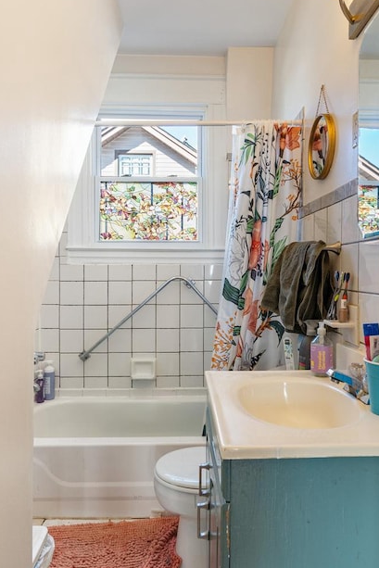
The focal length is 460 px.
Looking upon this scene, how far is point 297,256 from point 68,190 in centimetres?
85

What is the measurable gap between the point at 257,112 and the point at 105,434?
2.18m

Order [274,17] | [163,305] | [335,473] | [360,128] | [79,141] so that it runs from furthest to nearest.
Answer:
[163,305], [274,17], [79,141], [360,128], [335,473]

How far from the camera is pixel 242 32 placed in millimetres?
2576

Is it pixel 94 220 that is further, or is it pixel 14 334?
pixel 94 220

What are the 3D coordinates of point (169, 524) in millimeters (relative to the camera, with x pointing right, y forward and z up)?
(-88, 2138, -1076)

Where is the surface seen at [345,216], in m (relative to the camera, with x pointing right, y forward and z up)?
(0.53, 1.53, 0.23)

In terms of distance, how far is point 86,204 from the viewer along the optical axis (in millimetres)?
2956

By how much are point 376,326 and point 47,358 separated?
221 centimetres

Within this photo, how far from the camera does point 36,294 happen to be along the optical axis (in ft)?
4.01

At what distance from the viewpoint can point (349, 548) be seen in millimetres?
924

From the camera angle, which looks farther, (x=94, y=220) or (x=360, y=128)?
(x=94, y=220)

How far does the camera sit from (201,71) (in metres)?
2.92

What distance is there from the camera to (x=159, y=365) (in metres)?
2.89

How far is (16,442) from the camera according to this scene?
1.11m

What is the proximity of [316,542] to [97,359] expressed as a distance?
83.8 inches

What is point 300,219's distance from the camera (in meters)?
2.11

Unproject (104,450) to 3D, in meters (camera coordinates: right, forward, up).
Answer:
(-0.40, 2.27, -0.79)

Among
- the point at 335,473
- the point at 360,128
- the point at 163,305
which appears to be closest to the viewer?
the point at 335,473

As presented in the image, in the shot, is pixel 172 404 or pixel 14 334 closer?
pixel 14 334

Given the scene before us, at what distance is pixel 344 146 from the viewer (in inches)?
60.0

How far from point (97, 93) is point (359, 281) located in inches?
52.5

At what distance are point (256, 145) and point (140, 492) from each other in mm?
1741
